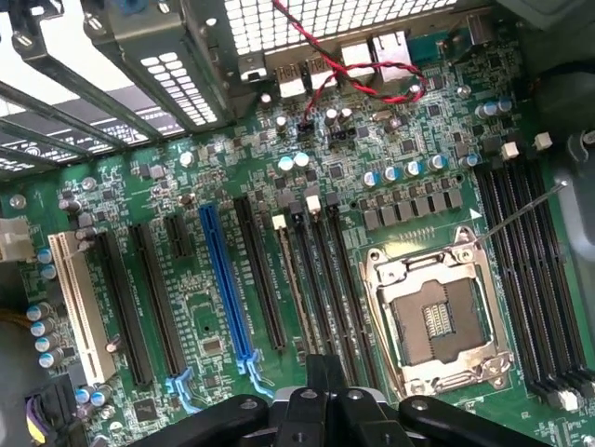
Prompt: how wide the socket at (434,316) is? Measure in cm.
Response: Looks like 8 centimeters.

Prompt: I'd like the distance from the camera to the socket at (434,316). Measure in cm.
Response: It's roughly 22 centimeters from the lens.

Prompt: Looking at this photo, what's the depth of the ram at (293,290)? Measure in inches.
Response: Depth: 9 inches.

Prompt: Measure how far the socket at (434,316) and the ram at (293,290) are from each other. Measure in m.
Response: approx 0.09 meters

